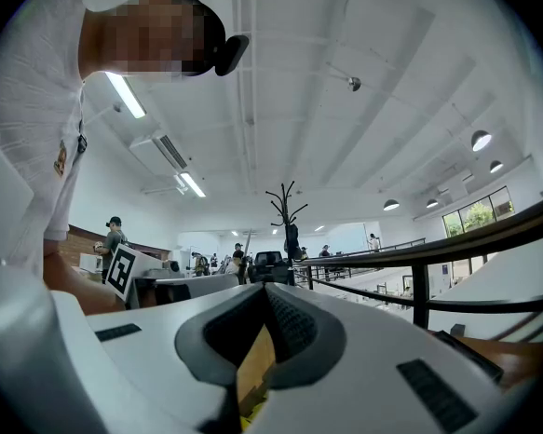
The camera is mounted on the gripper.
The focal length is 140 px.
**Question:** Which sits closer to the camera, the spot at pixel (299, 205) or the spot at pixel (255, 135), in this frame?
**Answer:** spot at pixel (255, 135)

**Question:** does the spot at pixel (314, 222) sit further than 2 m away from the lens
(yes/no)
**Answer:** yes

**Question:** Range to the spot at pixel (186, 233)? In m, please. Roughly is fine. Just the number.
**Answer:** 5.4

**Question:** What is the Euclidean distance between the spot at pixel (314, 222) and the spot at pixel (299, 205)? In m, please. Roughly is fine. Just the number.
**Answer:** 0.9

